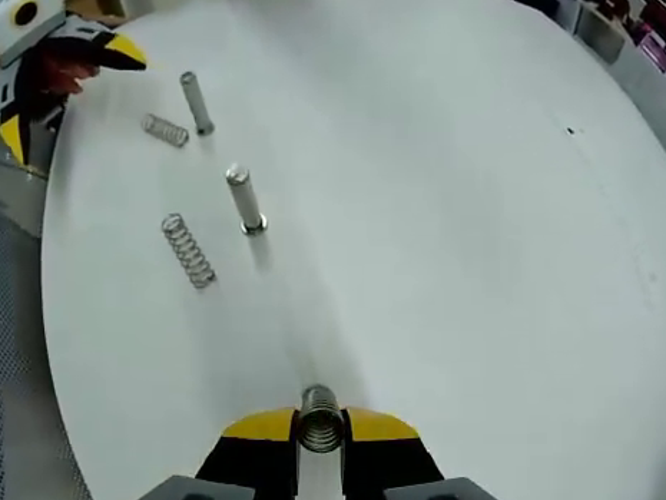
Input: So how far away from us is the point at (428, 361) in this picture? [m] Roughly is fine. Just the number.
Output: 0.16
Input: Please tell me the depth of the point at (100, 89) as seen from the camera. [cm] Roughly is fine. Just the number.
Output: 25
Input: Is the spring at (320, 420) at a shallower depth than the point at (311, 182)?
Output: Yes.
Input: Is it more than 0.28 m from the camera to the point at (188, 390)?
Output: No.
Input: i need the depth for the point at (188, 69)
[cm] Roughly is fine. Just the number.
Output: 26
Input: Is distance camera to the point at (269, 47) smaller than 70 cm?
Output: Yes.
